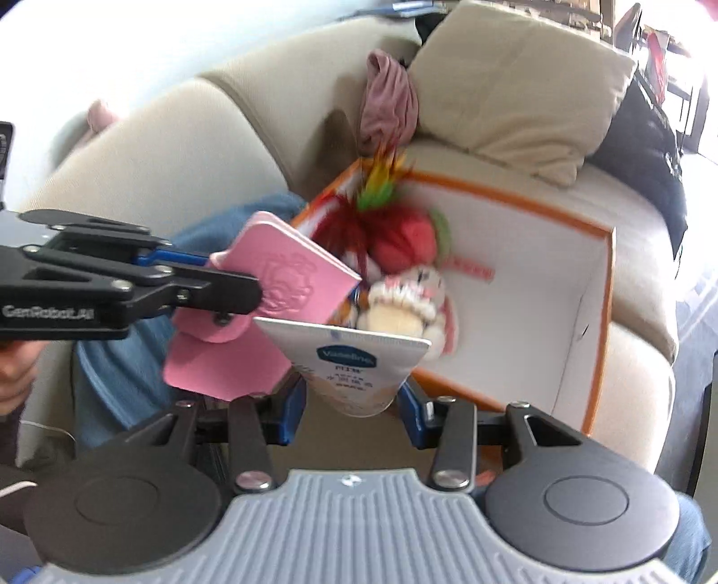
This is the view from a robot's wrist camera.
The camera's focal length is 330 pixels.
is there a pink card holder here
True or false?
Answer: True
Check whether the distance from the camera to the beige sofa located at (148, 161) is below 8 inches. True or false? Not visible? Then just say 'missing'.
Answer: False
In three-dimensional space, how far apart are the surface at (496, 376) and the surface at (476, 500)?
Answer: 12.3 inches
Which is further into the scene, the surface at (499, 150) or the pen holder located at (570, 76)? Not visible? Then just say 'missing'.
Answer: missing
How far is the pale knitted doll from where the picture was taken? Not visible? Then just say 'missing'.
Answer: 11.4 inches
